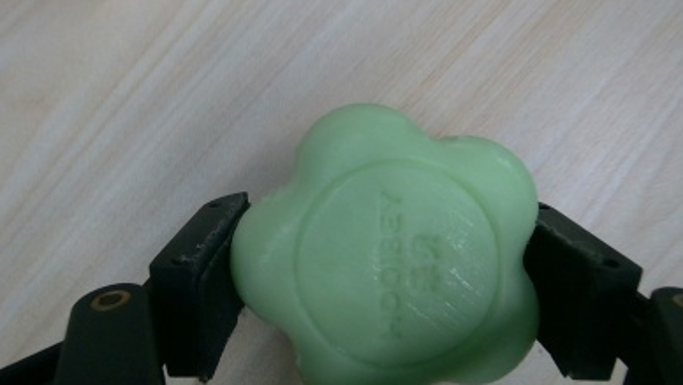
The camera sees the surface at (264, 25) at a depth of 5 inches.
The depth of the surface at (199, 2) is 5 inches.
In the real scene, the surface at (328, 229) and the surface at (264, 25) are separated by 3 inches, point to point.
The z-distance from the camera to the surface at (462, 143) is 3 inches.
